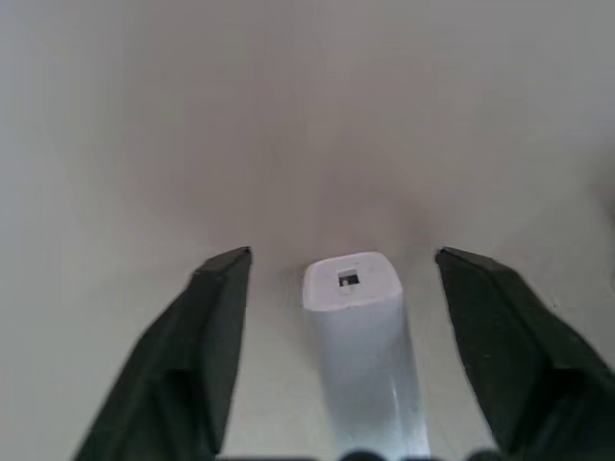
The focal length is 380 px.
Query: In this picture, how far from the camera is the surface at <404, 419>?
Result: 9.5cm.
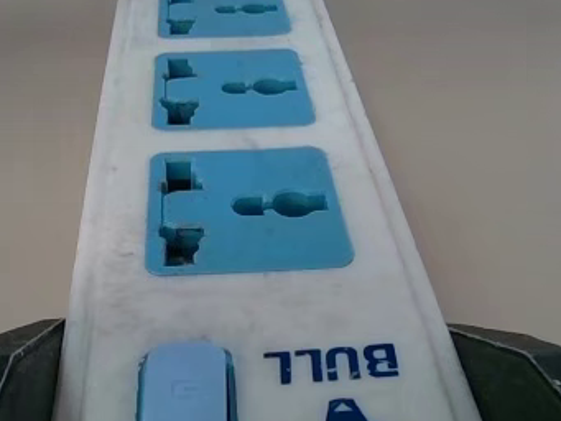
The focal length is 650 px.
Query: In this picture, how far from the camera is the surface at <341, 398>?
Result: 8.0cm.
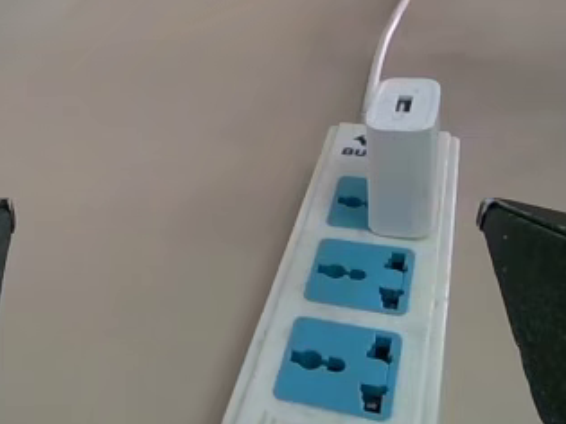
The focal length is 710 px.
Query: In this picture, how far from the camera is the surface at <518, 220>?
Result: 9.9cm.
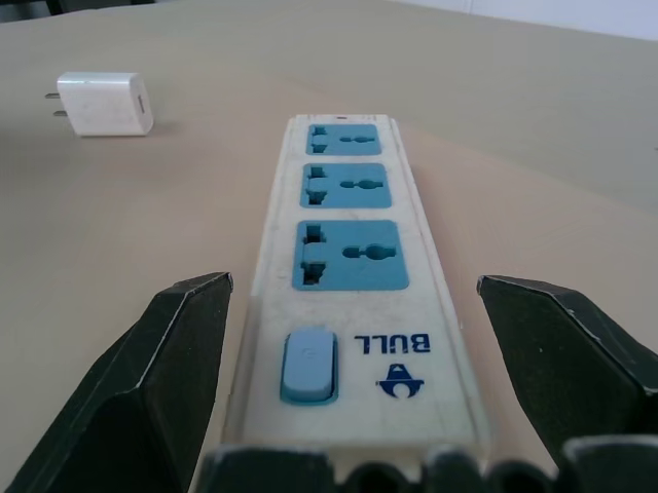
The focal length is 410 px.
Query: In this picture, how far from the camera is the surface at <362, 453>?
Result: 7.8cm.
